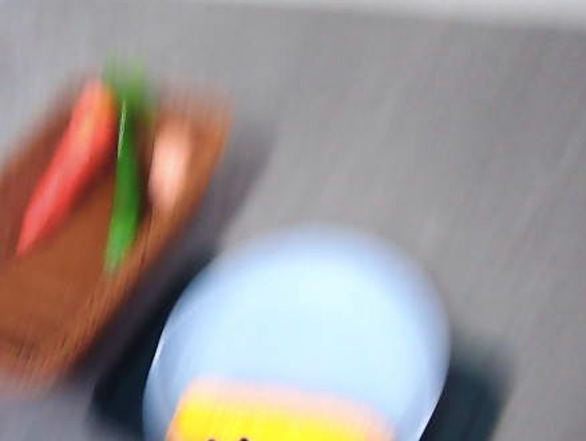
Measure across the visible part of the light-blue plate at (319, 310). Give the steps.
True size ≈ 19.4 cm
Opposite edges: (164, 330), (436, 400)
Size in the image = √((436 - 164)² + (400 - 330)²) = 281 px
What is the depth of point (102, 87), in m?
0.601
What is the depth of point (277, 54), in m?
0.710
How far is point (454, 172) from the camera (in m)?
0.549
